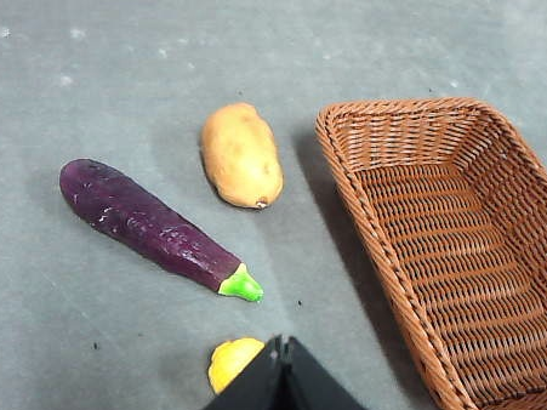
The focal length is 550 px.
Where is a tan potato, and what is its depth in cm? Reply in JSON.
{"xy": [243, 169], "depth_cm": 42.5}
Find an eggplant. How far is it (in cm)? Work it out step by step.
Position in the image: (100, 193)
Endpoints: (63, 168), (248, 300)
Size in pixels = sqrt((248 - 63)**2 + (300 - 168)**2) = 227 px
Physical size ~ 16.6 cm
Distance from the camera = focal length * physical size / size in pixels = 550 * 16.6 / 227 = 40.2 cm
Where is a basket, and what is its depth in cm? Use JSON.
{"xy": [534, 342], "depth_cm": 43.0}
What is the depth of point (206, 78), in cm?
55.3
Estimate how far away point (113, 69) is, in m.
0.526
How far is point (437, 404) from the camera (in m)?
0.386
